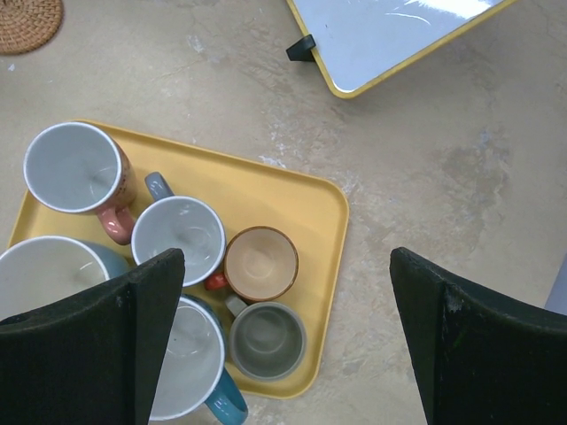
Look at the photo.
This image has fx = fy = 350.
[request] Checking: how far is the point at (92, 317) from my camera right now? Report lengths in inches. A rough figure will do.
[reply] 3 in
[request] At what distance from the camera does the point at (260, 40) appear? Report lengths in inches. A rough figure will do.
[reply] 15 in
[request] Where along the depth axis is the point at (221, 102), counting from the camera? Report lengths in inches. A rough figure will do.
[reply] 15 in
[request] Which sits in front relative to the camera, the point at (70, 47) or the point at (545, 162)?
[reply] the point at (70, 47)
